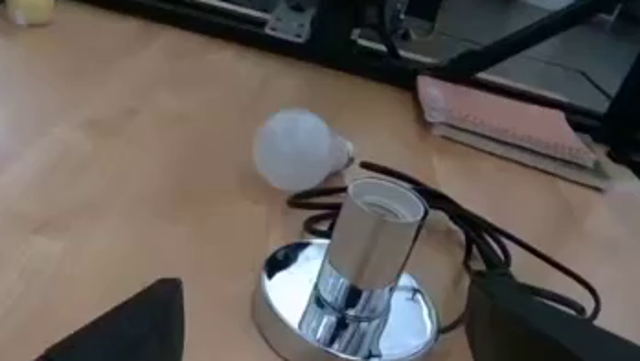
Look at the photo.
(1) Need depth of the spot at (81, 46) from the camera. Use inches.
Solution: 23.1
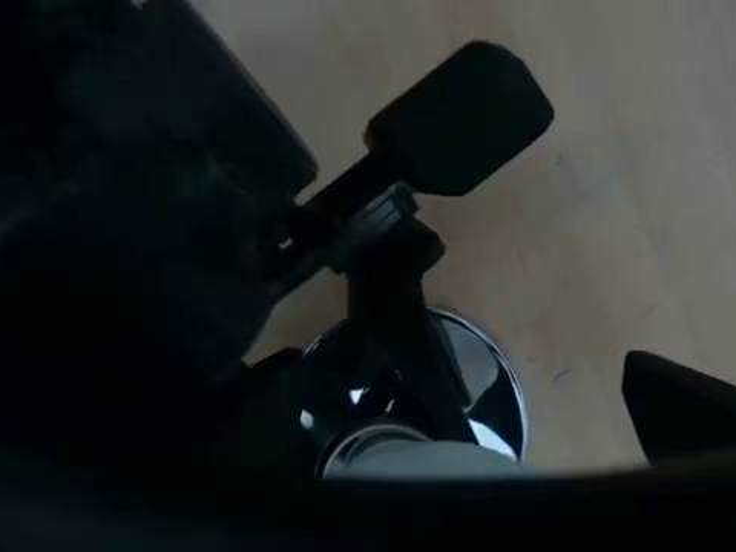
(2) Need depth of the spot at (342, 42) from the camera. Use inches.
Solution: 8.6
